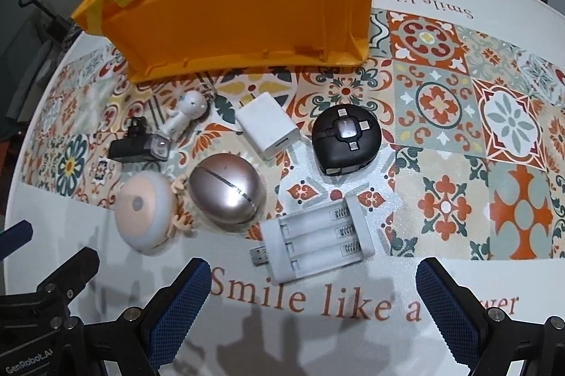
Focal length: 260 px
Question: Would it be wrong to deny that the white wall plug is to the right of the round pink-and-grey gadget, from the camera's perspective?
Answer: Yes

Question: If the photo were flipped upside down, which of the white figurine or the white battery charger would end up nearer the top edge?
Answer: The white battery charger

Question: To increase the gap between the white wall plug and the round pink-and-grey gadget by moving only the white wall plug, do I sweep it left or right in the image?
Answer: Right

